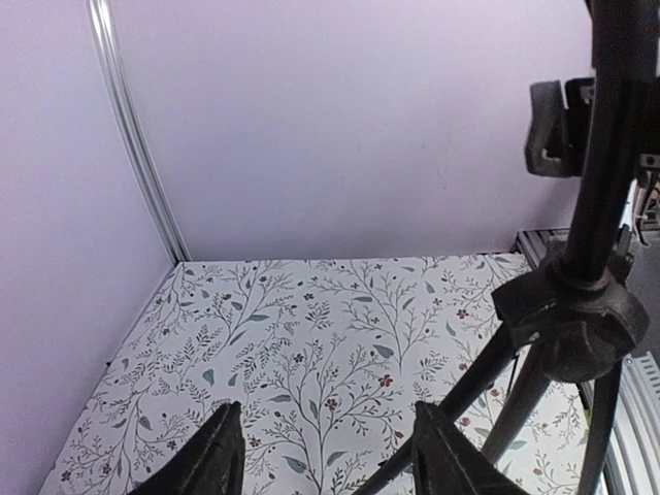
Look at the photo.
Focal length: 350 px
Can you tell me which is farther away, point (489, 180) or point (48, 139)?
Point (489, 180)

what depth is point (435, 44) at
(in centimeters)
46.6cm

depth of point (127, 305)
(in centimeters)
58.6cm

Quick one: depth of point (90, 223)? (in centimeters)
50.7cm

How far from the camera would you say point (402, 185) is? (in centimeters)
61.0cm

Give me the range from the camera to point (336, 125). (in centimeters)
56.5cm

